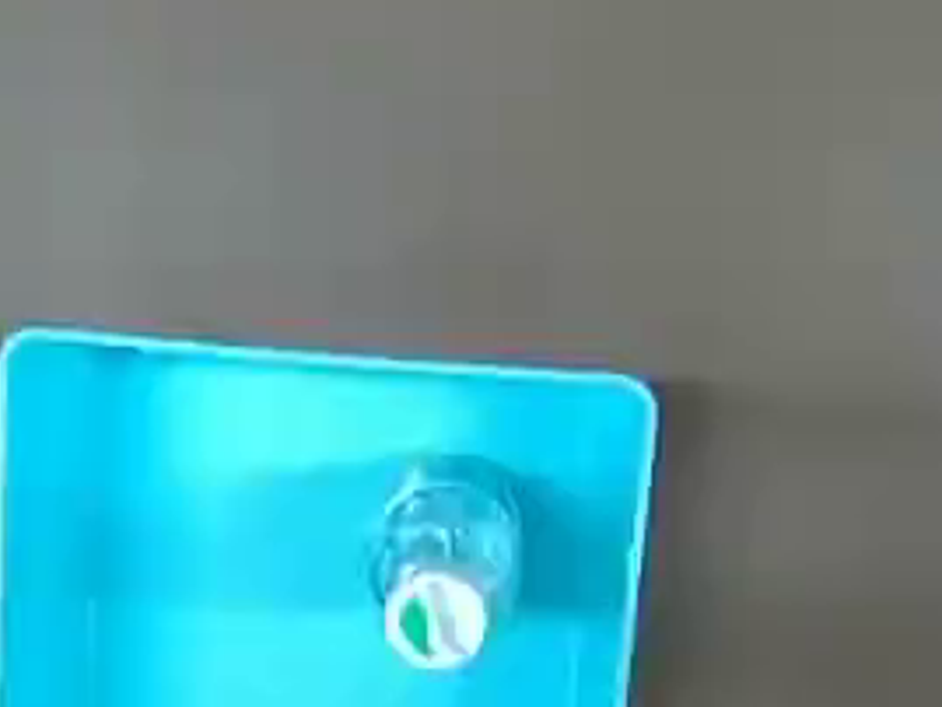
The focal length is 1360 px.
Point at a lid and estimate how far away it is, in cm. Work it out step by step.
Location: (435, 610)
Edges: (386, 619), (488, 619)
Size in the image = 488 - 386 = 102 px
Actual size: about 3.2 cm
Distance from the camera = focal length * actual size / size in the image = 1360 * 3.2 / 102 = 42.7 cm
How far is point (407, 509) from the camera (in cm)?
55.5
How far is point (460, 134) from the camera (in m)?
0.577
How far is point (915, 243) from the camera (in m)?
0.579
